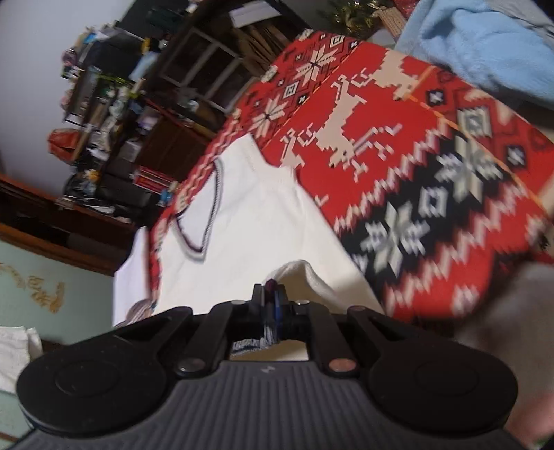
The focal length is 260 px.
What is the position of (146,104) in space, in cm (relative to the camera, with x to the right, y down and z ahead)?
(-82.4, -84.9, 148.1)

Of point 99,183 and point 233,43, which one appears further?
point 99,183

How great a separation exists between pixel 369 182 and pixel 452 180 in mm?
86

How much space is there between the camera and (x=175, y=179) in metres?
2.04

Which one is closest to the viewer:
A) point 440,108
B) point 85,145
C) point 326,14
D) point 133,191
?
point 440,108

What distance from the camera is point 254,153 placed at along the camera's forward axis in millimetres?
405

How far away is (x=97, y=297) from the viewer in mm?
1606

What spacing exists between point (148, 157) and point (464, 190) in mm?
2056

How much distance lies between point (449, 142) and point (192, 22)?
1.55 meters

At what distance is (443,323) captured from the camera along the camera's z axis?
15.2cm

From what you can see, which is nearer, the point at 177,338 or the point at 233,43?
the point at 177,338

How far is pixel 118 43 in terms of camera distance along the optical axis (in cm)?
115.7

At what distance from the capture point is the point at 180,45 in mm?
1401

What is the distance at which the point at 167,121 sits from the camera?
160.5cm

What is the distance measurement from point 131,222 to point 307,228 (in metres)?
2.24

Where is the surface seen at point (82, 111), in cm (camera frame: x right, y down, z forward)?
(-155.4, -98.7, 159.0)

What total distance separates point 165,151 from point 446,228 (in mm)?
1954

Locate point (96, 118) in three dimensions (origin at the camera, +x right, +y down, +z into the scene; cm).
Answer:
(-138.7, -89.6, 161.8)

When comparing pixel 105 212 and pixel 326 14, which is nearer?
pixel 326 14

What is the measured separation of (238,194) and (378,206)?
233 mm

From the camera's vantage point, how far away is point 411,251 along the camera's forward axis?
191 millimetres

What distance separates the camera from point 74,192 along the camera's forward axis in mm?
1908

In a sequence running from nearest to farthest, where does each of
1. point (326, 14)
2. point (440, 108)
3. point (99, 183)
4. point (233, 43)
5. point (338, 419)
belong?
point (338, 419) → point (440, 108) → point (326, 14) → point (233, 43) → point (99, 183)
